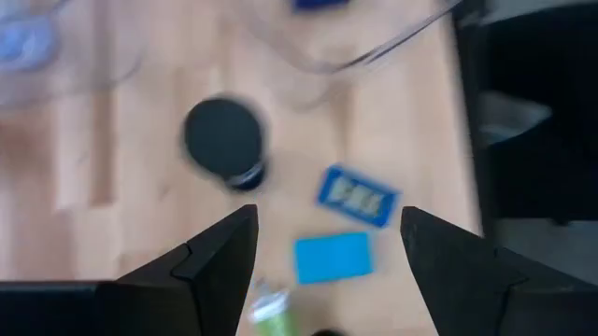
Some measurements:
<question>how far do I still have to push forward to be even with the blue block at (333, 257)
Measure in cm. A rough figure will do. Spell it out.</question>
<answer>Eleven centimetres.</answer>
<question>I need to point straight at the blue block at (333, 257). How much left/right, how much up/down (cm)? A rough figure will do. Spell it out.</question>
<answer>Right two centimetres, down nine centimetres.</answer>
